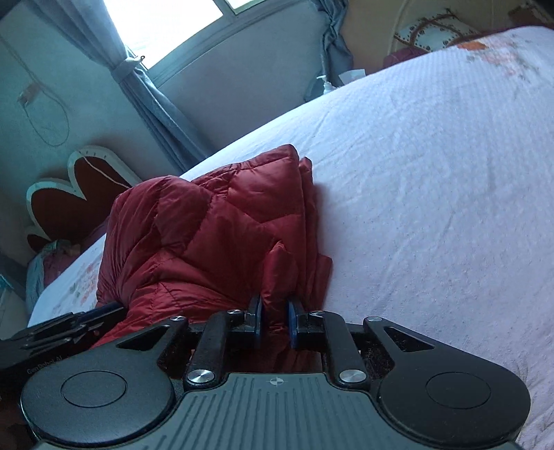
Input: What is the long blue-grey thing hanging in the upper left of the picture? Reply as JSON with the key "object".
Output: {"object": "curtain"}
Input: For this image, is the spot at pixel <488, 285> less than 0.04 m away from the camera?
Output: No.
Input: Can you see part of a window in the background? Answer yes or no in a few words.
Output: Yes, at the top left.
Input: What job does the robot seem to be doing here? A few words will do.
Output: folding a red cloth
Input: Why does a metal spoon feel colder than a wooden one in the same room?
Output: Metal conducts heat away from your hand faster than wood does.
